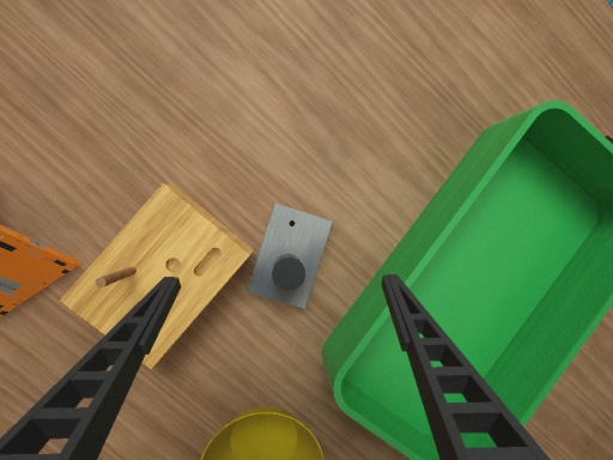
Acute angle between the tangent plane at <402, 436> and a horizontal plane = 90 degrees
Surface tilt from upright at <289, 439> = 90 degrees
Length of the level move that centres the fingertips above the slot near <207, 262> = 48 mm
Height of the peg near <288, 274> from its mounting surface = 20 mm
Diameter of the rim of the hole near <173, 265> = 10 mm
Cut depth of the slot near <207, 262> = 5 mm
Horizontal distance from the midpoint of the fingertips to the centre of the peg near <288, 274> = 13 mm
